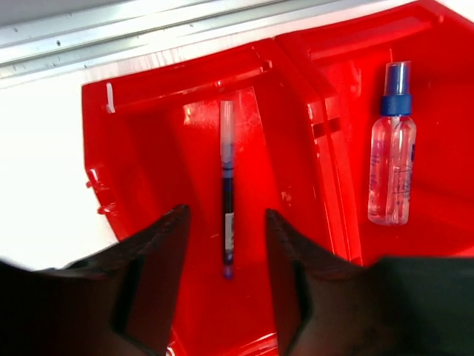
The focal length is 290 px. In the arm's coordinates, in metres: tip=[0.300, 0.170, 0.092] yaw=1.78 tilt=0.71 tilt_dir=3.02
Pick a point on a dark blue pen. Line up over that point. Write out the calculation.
Dark blue pen: at (227, 200)
Spot straight below the gripper: (201, 181)
Gap right in the picture ≈ 0.019 m
Gap up in the picture ≈ -0.015 m
Picture right, in the arm's axes = (cos(yaw), sin(yaw)) = (cos(1.78), sin(1.78)) = (-0.208, 0.978)
Picture up, in the arm's axes = (-sin(yaw), cos(yaw)) = (-0.978, -0.208)
Move = gap right × picture right + gap up × picture up = 0.019 × (-0.208, 0.978) + (-0.015) × (-0.978, -0.208) = (0.011, 0.022) m
Target = tip + move = (0.300, 0.170) + (0.011, 0.022) = (0.311, 0.192) m
Length of the move = √(0.011² + 0.022²) = 0.025 m
Lined up to begin with (within 0.02 m)? 0.025 ≥ 0.02, so no
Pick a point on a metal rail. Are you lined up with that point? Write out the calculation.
Metal rail: at (148, 30)
Spot straight below the gripper: (201, 181)
Gap right in the picture ≈ -0.034 m
Gap up in the picture ≈ 0.106 m
Picture right, in the arm's axes = (cos(yaw), sin(yaw)) = (cos(1.78), sin(1.78)) = (-0.208, 0.978)
Picture up, in the arm's axes = (-sin(yaw), cos(yaw)) = (-0.978, -0.208)
Move = gap right × picture right + gap up × picture up = -0.034 × (-0.208, 0.978) + 0.106 × (-0.978, -0.208) = (-0.097, -0.055) m
Target = tip + move = (0.300, 0.170) + (-0.097, -0.055) = (0.203, 0.115) m
Length of the move = √((-0.097)² + (-0.055)²) = 0.112 m
Lined up (within 0.02 m)? 0.112 ≥ 0.02, so no
